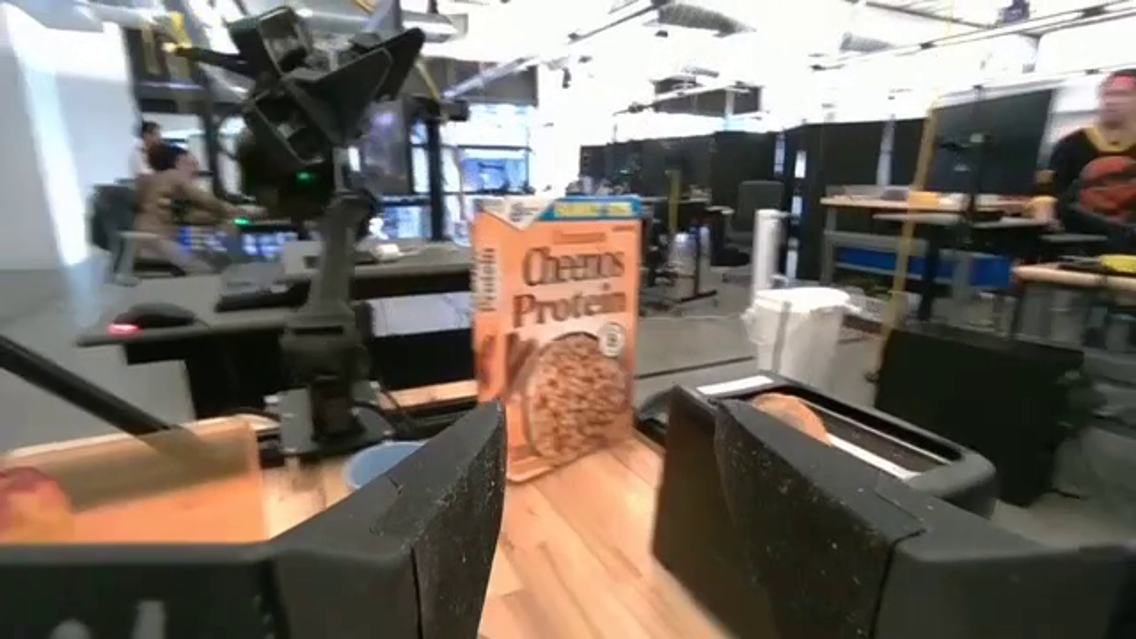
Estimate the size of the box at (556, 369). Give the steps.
Real size ≈ 29.0 cm
Endpoints: (556, 199), (556, 465)
Size in the image = 465 − 199 = 266 px
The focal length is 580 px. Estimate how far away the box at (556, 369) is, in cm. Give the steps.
Distance = focal length × real size ÷ size in the image = 580 × 29.0 ÷ 266 = 63.2 cm
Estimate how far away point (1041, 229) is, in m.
2.641
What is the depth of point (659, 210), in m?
4.688
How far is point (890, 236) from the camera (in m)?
3.992
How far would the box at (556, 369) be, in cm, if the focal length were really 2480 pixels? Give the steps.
Distance = focal length × real size ÷ size in the image = 2480 × 29.0 ÷ 266 = 270.4 cm
